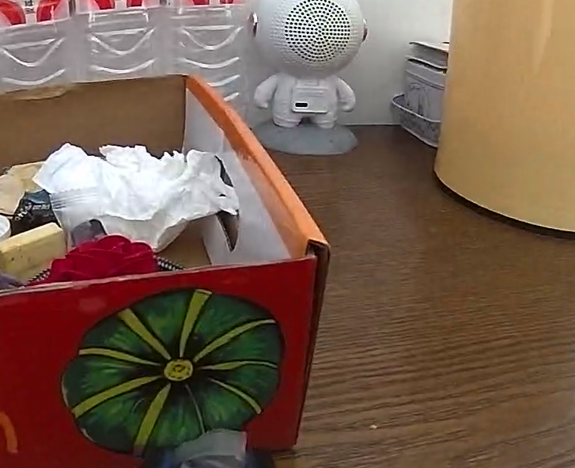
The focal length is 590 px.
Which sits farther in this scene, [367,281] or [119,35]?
[119,35]

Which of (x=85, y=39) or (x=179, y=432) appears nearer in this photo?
(x=179, y=432)

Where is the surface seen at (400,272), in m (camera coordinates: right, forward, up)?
(0.055, 0.282, -0.017)

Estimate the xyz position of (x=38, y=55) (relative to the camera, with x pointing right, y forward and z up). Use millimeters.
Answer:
(-163, 363, 125)

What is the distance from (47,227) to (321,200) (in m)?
0.164

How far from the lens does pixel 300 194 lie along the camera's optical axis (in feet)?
1.180

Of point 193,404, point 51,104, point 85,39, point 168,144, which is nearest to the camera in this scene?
point 193,404

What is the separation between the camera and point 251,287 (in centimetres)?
14.0

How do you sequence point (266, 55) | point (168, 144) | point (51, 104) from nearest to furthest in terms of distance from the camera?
point (51, 104) → point (168, 144) → point (266, 55)

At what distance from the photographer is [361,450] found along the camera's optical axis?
0.586 ft

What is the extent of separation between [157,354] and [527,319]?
0.592ft

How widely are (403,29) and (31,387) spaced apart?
1.478 feet

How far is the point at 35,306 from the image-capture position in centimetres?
12.4

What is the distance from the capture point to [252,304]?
142mm

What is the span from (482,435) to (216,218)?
14.6cm

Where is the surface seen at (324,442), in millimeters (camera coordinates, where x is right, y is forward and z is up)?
(13, 180, -66)

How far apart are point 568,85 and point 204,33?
0.781 feet

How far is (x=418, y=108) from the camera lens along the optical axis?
18.94 inches

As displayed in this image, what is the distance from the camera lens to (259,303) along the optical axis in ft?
0.467

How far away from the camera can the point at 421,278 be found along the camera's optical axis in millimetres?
279

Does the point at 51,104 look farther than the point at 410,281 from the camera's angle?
Yes

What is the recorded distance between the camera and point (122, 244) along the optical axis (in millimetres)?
195

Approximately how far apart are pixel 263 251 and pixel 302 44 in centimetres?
25.6
